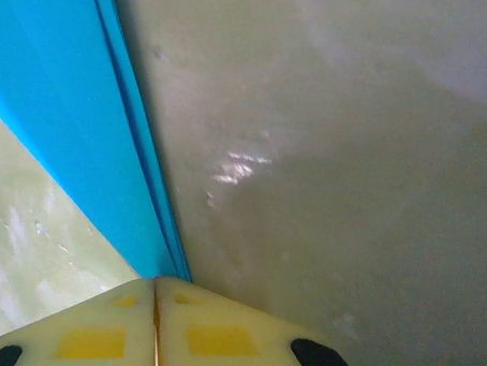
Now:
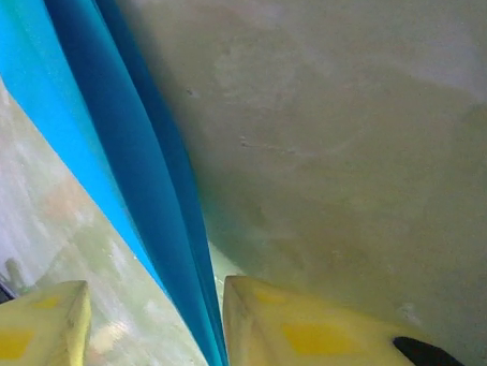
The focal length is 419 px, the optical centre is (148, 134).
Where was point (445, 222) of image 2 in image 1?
[416, 238]
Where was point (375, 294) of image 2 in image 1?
[314, 303]
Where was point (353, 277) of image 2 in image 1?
[294, 282]
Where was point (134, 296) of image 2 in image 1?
[25, 274]
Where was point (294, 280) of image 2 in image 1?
[225, 278]
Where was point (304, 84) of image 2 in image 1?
[301, 66]
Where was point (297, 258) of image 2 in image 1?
[236, 255]
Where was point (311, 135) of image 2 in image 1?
[293, 125]
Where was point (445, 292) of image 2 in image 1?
[392, 308]
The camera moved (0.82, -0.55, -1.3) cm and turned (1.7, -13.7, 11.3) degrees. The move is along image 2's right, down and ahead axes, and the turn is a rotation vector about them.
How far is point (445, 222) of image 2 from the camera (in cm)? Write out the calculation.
Same point in image 1: (416, 238)
Lens distortion: small
With the camera's turn undone = (416, 238) rotated by (-1.7, 13.7, -11.3) degrees = (611, 198)
Parallax in x = 611 - 445 = 166 px
Pixels from centre = 611 - 148 = 463 px
Depth = (focal length * move right - pixels from centre * move ahead) / parallax = (419 * 0.82 - 463 * (-1.3)) / 166 = (343.58 - (-601.9)) / 166 = 945.48 / 166 = 5.7 cm
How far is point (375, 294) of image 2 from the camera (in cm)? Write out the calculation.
Same point in image 1: (314, 303)
Lens distortion: small
With the camera's turn undone = (314, 303) rotated by (-1.7, 13.7, -11.3) degrees = (486, 292)
Parallax in x = 486 - 375 = 111 px
Pixels from centre = 486 - 148 = 338 px
Depth = (focal length * move right - pixels from centre * move ahead) / parallax = (419 * 0.82 - 338 * (-1.3)) / 111 = (343.58 - (-439.4)) / 111 = 782.98 / 111 = 7.1 cm
